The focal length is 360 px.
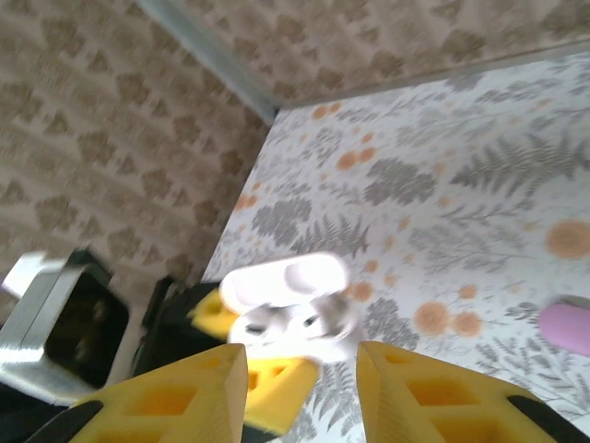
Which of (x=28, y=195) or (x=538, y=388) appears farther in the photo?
(x=28, y=195)

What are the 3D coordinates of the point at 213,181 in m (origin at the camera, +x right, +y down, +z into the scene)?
(-0.203, -0.096, 0.869)

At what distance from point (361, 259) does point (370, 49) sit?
0.396 m

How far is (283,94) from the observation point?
0.903 meters

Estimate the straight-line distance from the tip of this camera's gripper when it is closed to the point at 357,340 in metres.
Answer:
0.067

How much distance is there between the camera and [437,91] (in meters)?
0.599

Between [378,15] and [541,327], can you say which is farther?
[378,15]

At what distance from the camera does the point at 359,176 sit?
0.626 metres

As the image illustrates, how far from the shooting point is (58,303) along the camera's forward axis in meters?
0.140

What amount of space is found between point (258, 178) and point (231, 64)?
282 millimetres

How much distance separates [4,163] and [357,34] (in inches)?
25.31

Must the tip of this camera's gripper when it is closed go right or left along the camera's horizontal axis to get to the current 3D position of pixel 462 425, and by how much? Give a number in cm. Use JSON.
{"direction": "right", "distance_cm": 2.6}

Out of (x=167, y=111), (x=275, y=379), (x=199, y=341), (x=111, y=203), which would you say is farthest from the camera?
(x=167, y=111)

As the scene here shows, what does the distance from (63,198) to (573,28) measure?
85.5 centimetres

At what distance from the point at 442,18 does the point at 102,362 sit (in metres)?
0.627

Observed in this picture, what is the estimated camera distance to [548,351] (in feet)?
1.159

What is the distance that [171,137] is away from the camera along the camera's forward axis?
0.786m

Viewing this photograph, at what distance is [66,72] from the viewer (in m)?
0.640

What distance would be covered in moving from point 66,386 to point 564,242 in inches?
17.96

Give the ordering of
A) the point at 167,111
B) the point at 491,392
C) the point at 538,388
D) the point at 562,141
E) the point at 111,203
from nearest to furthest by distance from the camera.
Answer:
the point at 491,392, the point at 538,388, the point at 562,141, the point at 111,203, the point at 167,111

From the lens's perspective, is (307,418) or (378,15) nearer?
(307,418)

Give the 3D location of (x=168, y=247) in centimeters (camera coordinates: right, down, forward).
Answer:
(-28.9, 5.9, 80.3)

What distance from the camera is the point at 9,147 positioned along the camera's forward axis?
1.945 feet

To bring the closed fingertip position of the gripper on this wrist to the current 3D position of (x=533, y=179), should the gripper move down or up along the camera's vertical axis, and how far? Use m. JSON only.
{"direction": "up", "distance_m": 0.087}

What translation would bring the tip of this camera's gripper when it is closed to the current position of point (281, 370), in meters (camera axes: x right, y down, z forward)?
(-0.008, 0.030, 0.065)

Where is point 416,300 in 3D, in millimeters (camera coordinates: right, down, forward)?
(153, 102, 462)

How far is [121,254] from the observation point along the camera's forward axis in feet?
2.402
